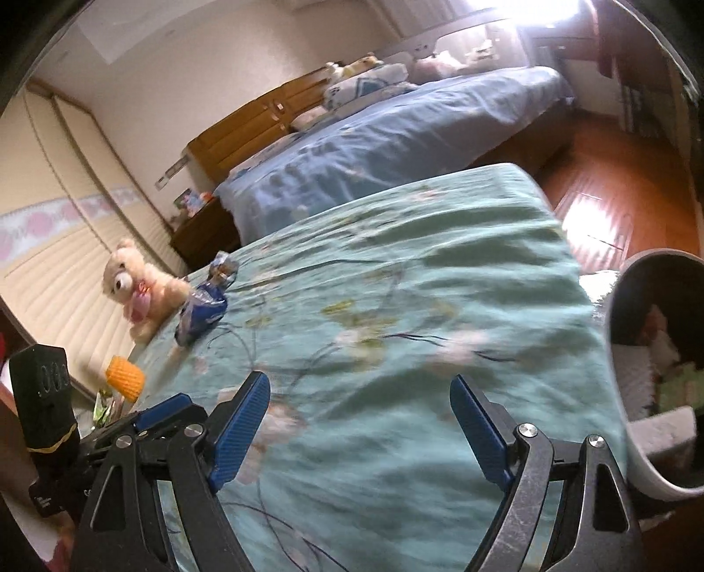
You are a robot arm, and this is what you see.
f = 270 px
Which is at a greater distance from the camera, point <221, 480> or point <418, 153>? Return JSON. -> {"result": "point <418, 153>"}
Which is at a greater distance from the camera, point <282, 436> or point <397, 453>? Return JSON. -> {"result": "point <282, 436>"}
Which is at a greater distance from the camera, point <437, 251> or point <175, 257>? Return JSON. -> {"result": "point <175, 257>"}
How far off is point <355, 399> from whoever took this picture? (Unit: meters) Return JSON. -> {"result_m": 0.166}
I need the actual distance from point <175, 257> to point <437, 251>, not the on-screen one. (Unit: meters) Return JSON. -> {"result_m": 2.168}
Checking: how far is point <282, 436> from point <221, 480>? (Unit: meters) Return JSON. -> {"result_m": 0.119}
